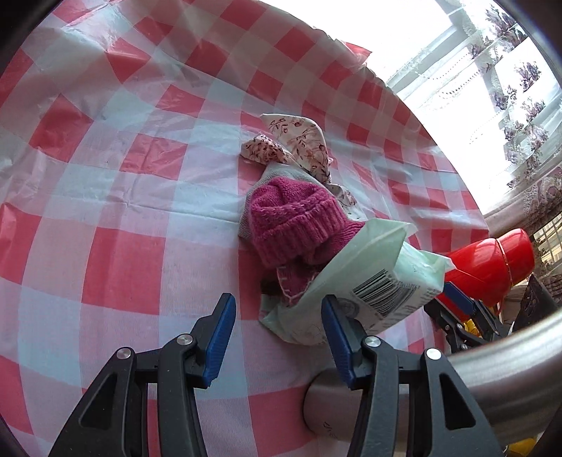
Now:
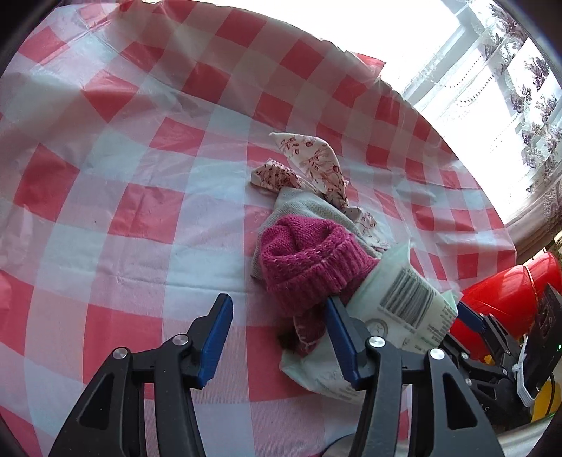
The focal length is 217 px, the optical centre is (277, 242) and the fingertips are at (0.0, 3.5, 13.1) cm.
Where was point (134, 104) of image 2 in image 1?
[145, 70]
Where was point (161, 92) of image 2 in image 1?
[168, 62]
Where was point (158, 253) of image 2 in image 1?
[165, 186]
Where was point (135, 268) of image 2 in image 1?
[144, 197]
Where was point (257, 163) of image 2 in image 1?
[249, 128]
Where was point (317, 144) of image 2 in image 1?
[305, 124]
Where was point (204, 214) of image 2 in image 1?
[204, 162]
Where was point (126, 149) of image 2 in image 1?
[136, 106]
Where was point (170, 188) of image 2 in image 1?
[175, 140]
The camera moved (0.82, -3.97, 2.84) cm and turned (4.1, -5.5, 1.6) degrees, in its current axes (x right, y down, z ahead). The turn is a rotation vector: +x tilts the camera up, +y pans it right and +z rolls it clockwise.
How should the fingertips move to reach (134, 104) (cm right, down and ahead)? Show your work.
Same point in image 1: (145, 70)
Lens distortion: too large to triangulate
Depth: about 15.8 cm
Right of the camera: about -15.2 cm
Down from the camera: about -14.6 cm
Offset = (right, down, depth) - fingertips = (-15.2, -14.6, 15.8) - (0.0, 3.5, 13.1) = (-15.2, -18.1, 2.7) cm
Is that point where the fingertips would close? no
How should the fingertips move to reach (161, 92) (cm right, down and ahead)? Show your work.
Same point in image 1: (168, 62)
Lens distortion: too large to triangulate
Depth: about 18.9 cm
Right of the camera: about -14.2 cm
Down from the camera: about -18.4 cm
Offset = (right, down, depth) - fingertips = (-14.2, -18.4, 18.9) - (0.0, 3.5, 13.1) = (-14.2, -21.9, 5.8) cm
Is that point where the fingertips would close? no
